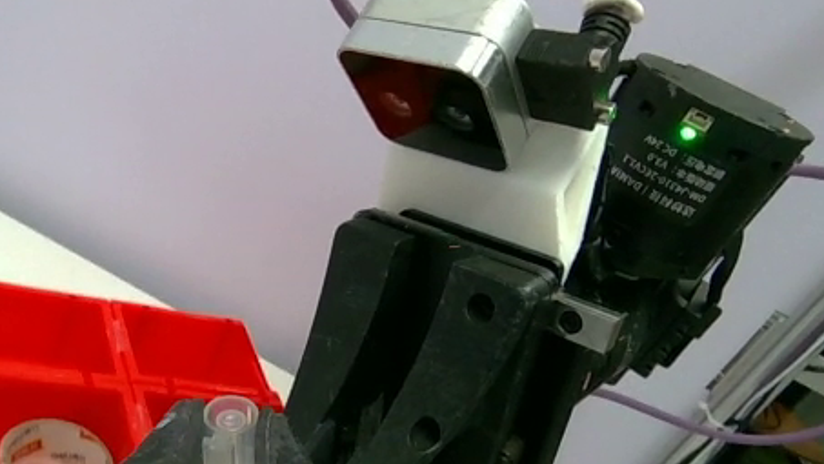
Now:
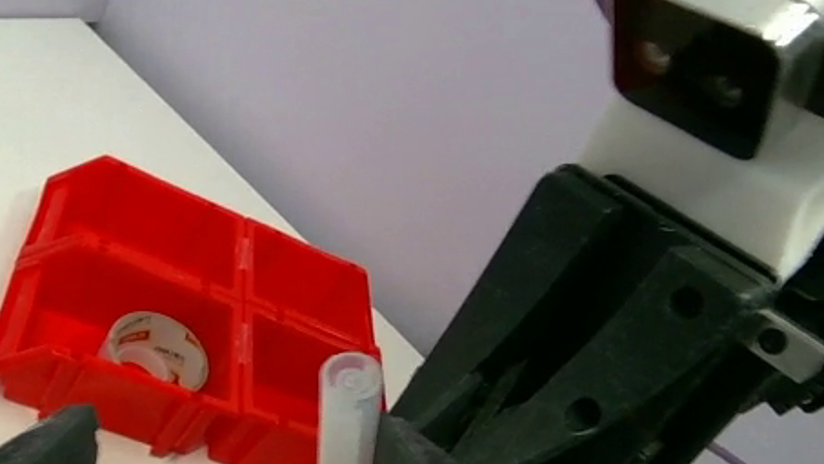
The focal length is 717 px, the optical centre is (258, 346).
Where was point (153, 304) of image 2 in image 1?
[38, 411]
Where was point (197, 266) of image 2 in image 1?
[73, 361]
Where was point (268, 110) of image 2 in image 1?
[103, 193]
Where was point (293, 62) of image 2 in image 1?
[116, 142]
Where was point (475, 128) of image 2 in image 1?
[306, 162]
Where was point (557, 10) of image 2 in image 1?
hidden
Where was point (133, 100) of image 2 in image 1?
out of view
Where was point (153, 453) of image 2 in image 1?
out of view
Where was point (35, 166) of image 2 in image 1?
out of view
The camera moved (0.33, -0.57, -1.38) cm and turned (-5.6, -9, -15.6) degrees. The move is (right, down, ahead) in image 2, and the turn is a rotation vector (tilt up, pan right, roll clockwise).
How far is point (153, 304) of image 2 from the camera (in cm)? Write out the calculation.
In image 1: (38, 411)
Lens distortion: small
With the camera's turn undone = (38, 411) rotated by (5.6, 9, 15.6) degrees = (156, 296)
Disparity in y = 296 − 304 = -8 px, too small to triangulate
Estimated depth ≈ 58.2 cm
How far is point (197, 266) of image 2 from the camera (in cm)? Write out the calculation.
In image 1: (73, 361)
Lens distortion: small
With the camera's turn undone = (73, 361) rotated by (5.6, 9, 15.6) degrees = (199, 258)
Disparity in y = 258 − 266 = -8 px, too small to triangulate
Estimated depth ≈ 70.0 cm
